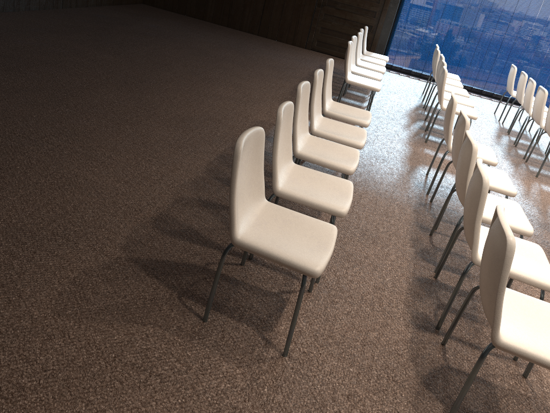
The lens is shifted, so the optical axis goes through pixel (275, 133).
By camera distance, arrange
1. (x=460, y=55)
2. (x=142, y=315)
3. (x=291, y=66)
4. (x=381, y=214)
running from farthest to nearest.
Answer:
(x=460, y=55) > (x=291, y=66) > (x=381, y=214) > (x=142, y=315)

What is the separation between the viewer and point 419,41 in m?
9.50

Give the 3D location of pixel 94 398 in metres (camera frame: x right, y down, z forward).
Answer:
(-0.68, 1.00, 1.78)

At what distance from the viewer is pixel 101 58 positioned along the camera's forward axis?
5.91 m

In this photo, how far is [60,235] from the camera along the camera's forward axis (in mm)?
2600

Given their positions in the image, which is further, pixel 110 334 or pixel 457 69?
pixel 457 69

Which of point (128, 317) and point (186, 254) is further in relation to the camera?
point (186, 254)

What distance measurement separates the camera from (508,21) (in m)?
8.96

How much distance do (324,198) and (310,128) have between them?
1130mm

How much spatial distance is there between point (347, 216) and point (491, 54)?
7.08m

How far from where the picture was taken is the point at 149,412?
5.83 ft

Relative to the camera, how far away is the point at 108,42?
6.73m

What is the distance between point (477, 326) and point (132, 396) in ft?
6.27

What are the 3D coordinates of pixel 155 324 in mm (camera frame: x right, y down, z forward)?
(-552, 878, 2175)

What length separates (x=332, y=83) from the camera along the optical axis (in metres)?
7.55

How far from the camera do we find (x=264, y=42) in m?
9.52

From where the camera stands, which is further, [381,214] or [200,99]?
[200,99]

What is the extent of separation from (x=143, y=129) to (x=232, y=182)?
2.34 metres

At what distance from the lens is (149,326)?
7.06 ft

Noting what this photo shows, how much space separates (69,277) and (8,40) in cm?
451

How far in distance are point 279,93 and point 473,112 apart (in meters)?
2.43

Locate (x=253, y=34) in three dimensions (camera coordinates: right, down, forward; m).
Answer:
(-0.46, -2.13, 10.12)

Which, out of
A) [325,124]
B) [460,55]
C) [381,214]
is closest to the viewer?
[381,214]
